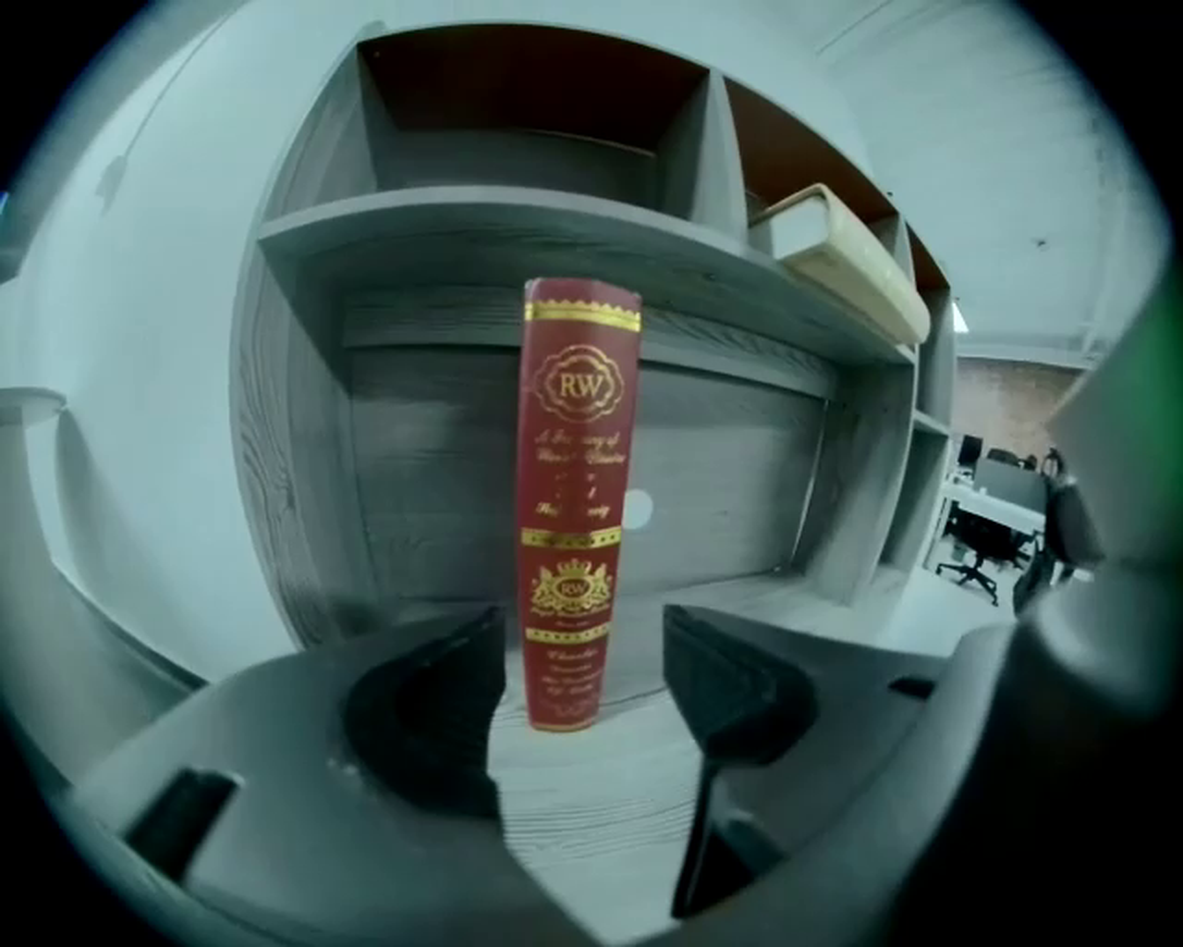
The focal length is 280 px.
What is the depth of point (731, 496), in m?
0.34
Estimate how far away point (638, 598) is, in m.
0.33
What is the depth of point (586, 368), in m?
0.10
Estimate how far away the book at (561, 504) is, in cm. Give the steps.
Physical size ~ 4.7 cm
Edge pixels: (516, 501), (621, 508)
Apparent size = sqrt((621 - 516)**2 + (508 - 501)**2) = 105 px
Distance = focal length * physical size / apparent size = 280 * 4.7 / 105 = 12.5 cm
